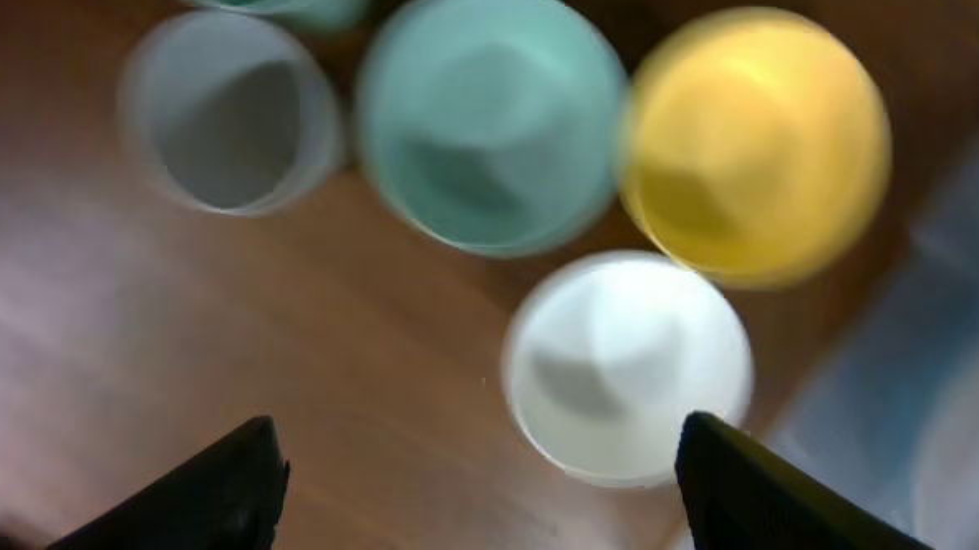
Q: how far left-right is the yellow bowl at column 756, row 168 relative to the hand
A: 0.148 m to the right
Q: From the tips of the fingers, how far forward along the approach axis is the yellow bowl at column 756, row 168?
A: 0.215 m
